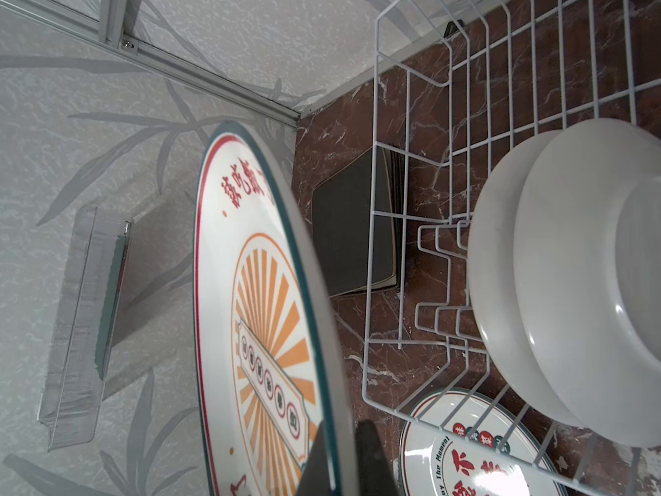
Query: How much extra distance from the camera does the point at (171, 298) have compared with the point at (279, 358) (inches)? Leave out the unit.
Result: 22.1
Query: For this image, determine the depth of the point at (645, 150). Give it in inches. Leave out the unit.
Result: 7.3
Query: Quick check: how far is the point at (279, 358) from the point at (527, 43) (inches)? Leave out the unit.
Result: 17.2
